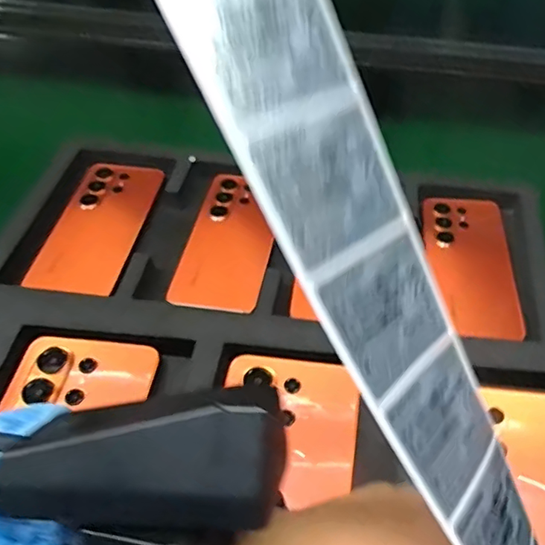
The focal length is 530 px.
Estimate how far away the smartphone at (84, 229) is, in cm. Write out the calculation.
Edges: (123, 165), (64, 292)
Real size across the line of sight ≈ 13.2 cm
Size in pixels = √((123 − 64)² + (292 − 165)²) = 140 px
Depth = focal length × real size ÷ size in pixels = 530 × 13.2 ÷ 140 = 50.0 cm
